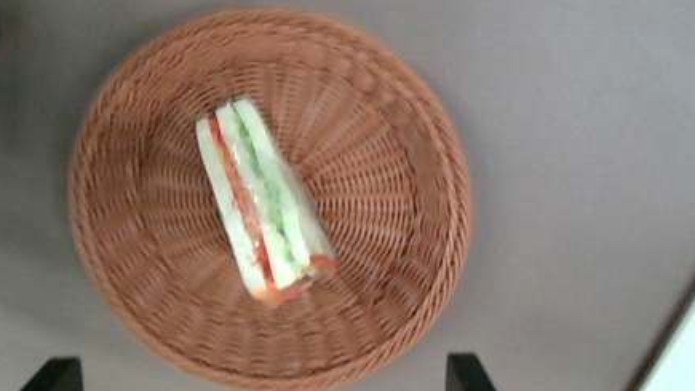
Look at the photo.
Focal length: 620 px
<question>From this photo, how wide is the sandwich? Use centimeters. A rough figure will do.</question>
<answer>6</answer>
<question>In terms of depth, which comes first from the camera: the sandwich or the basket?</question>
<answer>sandwich</answer>
